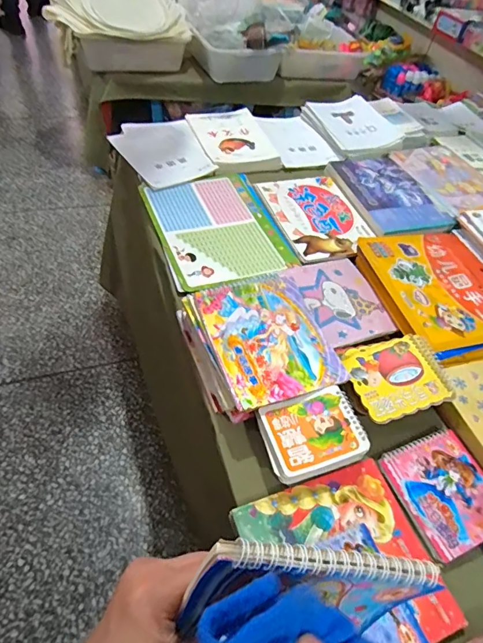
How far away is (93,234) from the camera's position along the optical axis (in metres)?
1.681

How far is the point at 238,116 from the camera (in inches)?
47.17

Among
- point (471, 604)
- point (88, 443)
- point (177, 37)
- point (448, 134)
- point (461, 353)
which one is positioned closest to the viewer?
point (471, 604)

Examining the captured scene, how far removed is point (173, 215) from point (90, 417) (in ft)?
2.026

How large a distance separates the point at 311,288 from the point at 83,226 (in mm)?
1222

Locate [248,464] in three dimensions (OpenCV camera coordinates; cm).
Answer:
(0.9, 20.3, 60.8)

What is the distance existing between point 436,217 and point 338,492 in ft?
2.376

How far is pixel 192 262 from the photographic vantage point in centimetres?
85.2

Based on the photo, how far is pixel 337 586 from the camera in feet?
0.807

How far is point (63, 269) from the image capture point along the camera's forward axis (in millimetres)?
1525

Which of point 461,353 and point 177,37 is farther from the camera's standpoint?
point 177,37

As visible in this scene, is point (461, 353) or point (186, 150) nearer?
point (461, 353)

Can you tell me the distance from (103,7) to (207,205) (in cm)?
113.1

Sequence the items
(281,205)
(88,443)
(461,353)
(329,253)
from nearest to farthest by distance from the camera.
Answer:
(461,353), (329,253), (281,205), (88,443)

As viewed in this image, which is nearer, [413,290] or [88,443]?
[413,290]

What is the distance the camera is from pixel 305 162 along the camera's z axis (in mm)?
1146

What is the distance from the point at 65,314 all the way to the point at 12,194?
70.0 centimetres

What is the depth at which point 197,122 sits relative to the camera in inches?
46.97

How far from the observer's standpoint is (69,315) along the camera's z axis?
1399 millimetres

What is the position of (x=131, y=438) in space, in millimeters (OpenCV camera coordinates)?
(-299, 318, 1162)

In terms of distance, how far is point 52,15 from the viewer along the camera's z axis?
155.9 centimetres

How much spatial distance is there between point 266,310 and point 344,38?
1875 millimetres

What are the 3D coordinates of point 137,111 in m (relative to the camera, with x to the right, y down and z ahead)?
(-0.437, -0.879, 1.789)
